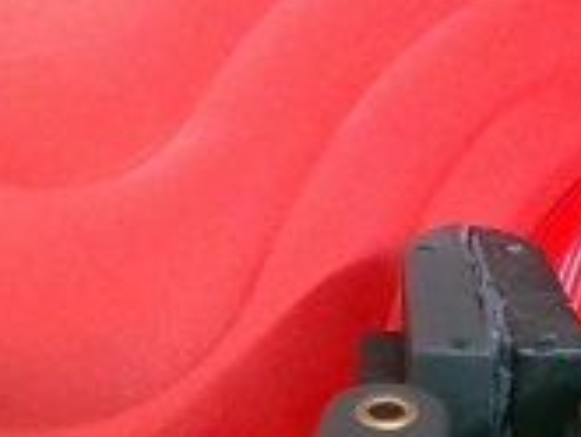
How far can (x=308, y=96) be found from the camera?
148mm

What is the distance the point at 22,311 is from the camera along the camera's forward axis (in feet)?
0.387

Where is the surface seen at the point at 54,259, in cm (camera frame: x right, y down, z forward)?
(-3.5, 0.6, 12.1)

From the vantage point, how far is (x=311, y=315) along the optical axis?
137 mm

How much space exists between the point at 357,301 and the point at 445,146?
37mm

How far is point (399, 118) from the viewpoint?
6.02 inches

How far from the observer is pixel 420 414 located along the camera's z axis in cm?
7.3

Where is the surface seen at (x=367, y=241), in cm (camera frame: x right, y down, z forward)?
(1.5, 0.4, 14.3)

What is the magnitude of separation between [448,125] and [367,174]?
22mm

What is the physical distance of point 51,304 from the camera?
120 mm

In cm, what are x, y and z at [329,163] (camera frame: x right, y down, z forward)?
(0.8, -1.0, 14.7)

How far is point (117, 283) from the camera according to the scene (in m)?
0.125

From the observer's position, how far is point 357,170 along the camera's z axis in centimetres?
14.8

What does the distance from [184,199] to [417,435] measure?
0.074 m

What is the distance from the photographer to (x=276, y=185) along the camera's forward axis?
142 mm
